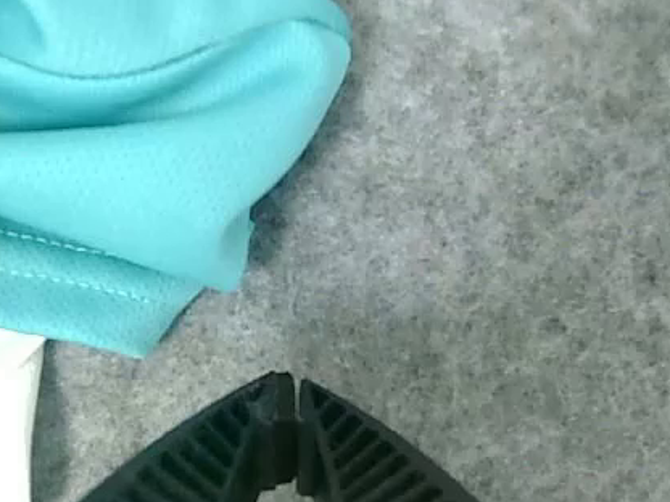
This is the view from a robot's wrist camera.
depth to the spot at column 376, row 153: 13.9 centimeters
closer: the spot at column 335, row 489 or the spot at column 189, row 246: the spot at column 335, row 489
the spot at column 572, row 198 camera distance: 13.6 centimeters
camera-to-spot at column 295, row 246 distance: 13.8 centimeters
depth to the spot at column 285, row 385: 12.8 centimeters
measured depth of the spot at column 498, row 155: 13.8 centimeters
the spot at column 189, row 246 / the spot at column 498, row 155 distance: 6.0 centimeters
